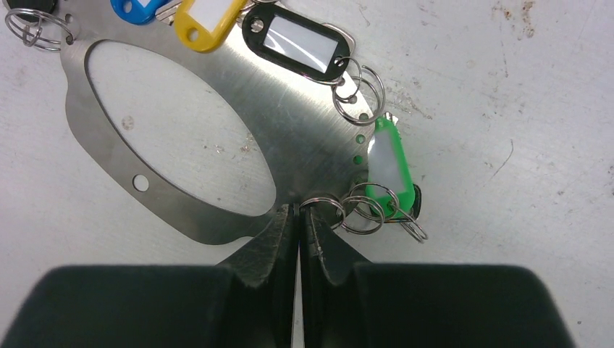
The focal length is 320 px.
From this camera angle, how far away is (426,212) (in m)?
0.153

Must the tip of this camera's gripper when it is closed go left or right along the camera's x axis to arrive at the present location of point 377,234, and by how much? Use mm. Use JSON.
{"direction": "right", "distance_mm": 39}

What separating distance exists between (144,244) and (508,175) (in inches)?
7.30

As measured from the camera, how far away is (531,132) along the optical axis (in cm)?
14.3

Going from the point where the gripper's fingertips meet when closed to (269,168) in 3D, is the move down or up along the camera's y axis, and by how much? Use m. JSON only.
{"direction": "up", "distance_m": 0.021}

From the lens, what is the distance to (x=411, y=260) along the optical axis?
0.157 m

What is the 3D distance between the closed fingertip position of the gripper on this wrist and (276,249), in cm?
5.9

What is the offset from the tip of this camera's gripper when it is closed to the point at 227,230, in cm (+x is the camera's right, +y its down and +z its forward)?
(-3.6, 1.1, 1.1)

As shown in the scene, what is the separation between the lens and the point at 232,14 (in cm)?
13.9

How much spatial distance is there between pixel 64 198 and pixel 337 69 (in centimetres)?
15.5

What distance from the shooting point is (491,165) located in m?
0.147

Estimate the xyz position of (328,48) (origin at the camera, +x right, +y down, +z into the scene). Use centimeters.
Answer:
(1.0, -5.5, 13.8)

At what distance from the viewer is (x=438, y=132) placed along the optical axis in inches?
5.75

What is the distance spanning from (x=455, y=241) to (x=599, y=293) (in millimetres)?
76

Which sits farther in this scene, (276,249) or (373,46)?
(373,46)

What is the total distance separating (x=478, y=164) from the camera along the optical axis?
5.80 inches

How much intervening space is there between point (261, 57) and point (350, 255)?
3.95 inches

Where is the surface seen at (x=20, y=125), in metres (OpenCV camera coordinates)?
(-0.145, -0.024, 0.159)

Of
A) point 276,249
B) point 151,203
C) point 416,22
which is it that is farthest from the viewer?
point 151,203

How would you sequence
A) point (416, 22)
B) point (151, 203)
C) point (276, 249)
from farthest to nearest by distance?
point (151, 203) → point (416, 22) → point (276, 249)

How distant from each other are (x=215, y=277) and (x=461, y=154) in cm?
14.0

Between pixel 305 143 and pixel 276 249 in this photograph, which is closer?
pixel 276 249

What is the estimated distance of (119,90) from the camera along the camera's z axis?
0.500 feet

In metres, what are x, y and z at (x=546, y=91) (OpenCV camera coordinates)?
(0.109, -0.037, 0.140)

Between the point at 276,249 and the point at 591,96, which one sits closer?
the point at 276,249

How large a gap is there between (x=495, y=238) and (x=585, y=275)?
4.8cm

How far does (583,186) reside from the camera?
14.6cm
